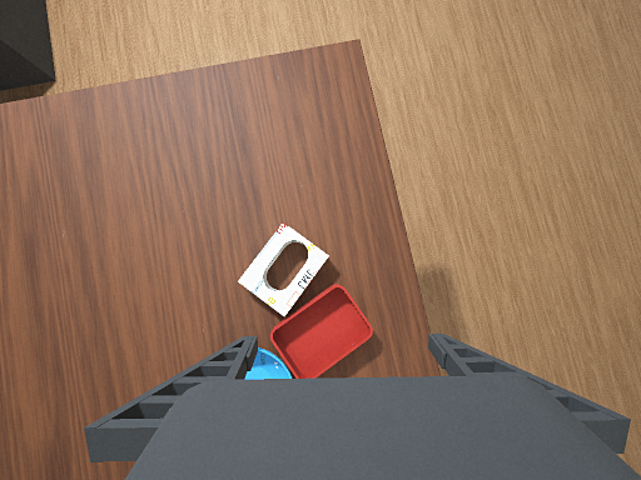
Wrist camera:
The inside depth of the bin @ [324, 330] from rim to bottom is 1.1 inches.
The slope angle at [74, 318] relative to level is 0°.
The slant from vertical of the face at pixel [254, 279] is 90°.
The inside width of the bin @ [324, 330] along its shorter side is 3.2 inches.
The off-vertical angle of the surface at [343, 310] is 90°.
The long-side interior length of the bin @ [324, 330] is 4.7 inches.
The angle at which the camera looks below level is 84°.
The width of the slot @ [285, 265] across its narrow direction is 1.6 inches.
